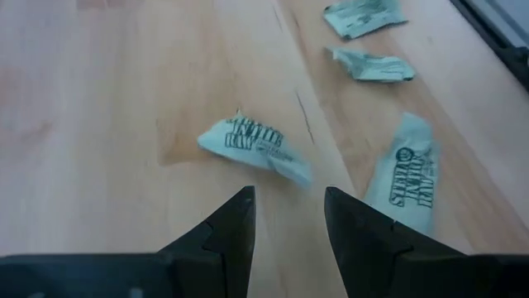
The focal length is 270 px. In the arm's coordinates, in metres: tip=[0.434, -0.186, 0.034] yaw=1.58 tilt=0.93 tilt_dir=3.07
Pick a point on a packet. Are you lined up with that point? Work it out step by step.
Packet: pixel (257, 148)
Going straight down, the gripper lands at: (285, 211)
Error right in the picture ≈ -0.015 m
Error up in the picture ≈ 0.021 m
Picture right, in the arm's axes = (cos(yaw), sin(yaw)) = (cos(1.58), sin(1.58)) = (-0.009, 1.000)
Picture up, in the arm's axes = (-sin(yaw), cos(yaw)) = (-1.000, -0.009)
Move = error right · picture right + error up · picture up = -0.015 · (-0.009, 1.000) + 0.021 · (-1.000, -0.009) = (-0.021, -0.015) m
Goal = tip + move = (0.434, -0.186) + (-0.021, -0.015) = (0.413, -0.201) m
Length of the move = √((-0.021)² + (-0.015)²) = 0.026 m
Lined up (within 0.02 m)? 0.026 ≥ 0.02, so no
